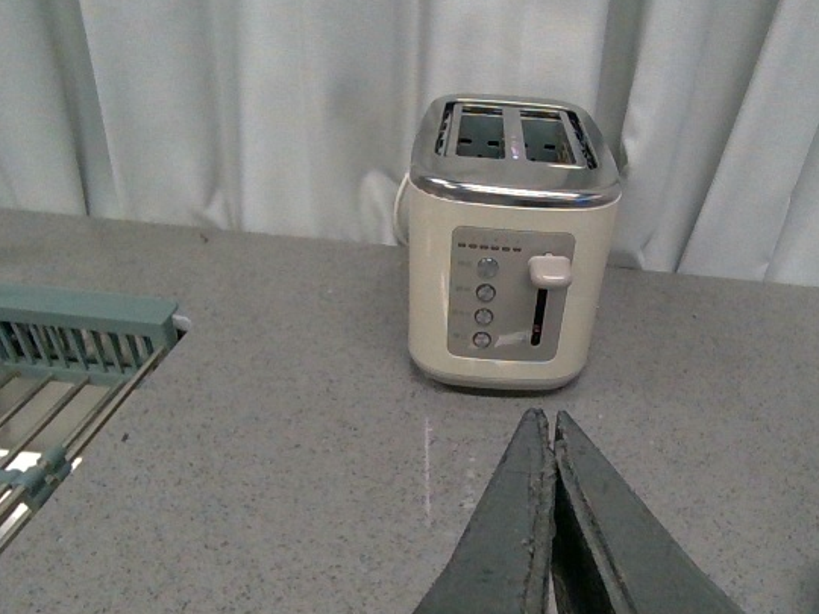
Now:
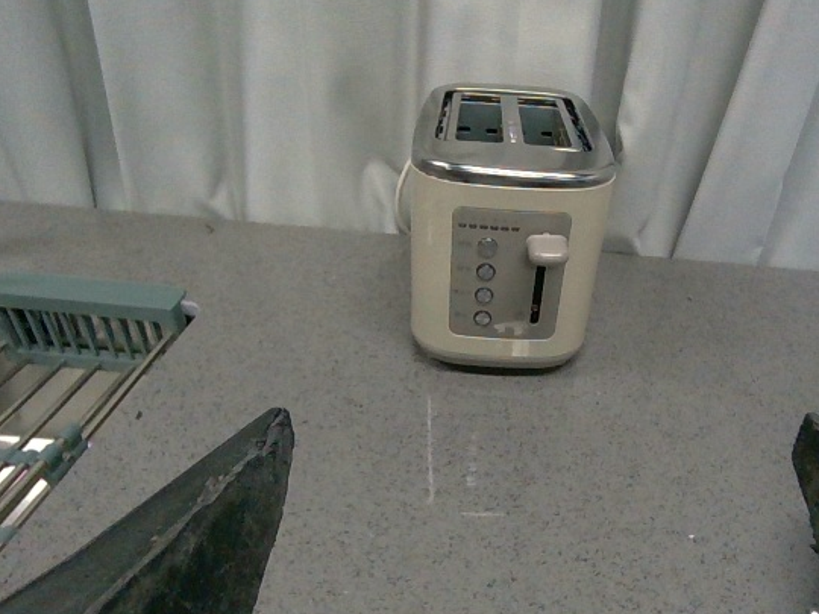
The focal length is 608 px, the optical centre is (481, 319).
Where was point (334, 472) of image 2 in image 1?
[326, 500]
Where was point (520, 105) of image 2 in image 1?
[523, 117]
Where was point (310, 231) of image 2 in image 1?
[306, 241]
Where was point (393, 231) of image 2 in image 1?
[392, 242]
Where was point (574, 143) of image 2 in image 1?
[577, 159]
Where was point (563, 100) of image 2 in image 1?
[567, 113]
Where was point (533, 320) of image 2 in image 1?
[534, 342]
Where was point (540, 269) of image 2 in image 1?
[542, 291]
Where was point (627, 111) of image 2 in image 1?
[632, 124]
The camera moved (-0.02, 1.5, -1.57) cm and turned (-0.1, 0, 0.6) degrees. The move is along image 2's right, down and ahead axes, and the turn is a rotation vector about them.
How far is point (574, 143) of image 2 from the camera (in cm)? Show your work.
Same point in image 1: (577, 159)
Lens distortion: small
Corrected for the turn = (577, 159) rotated by (0.1, 0, -0.6) degrees = (575, 157)
Shift in y = 157 - 143 = 14 px
Pixels from centre = 157 - 319 = -162 px
Depth = (focal length · move down - pixels from centre · move ahead) / shift = (608 · 1.5 - (-162) · (-1.57)) / 14 = (912 - 254.34) / 14 = 657.66 / 14 = 47.0 cm
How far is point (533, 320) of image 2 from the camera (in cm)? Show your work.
Same point in image 1: (534, 342)
Lens distortion: small
Corrected for the turn = (534, 342) rotated by (0.1, 0, -0.6) degrees = (534, 340)
Shift in y = 340 - 320 = 20 px
Pixels from centre = 340 - 319 = 21 px
Depth = (focal length · move down - pixels from centre · move ahead) / shift = (608 · 1.5 - 21 · (-1.57)) / 20 = (912 - (-32.97)) / 20 = 944.97 / 20 = 47.2 cm
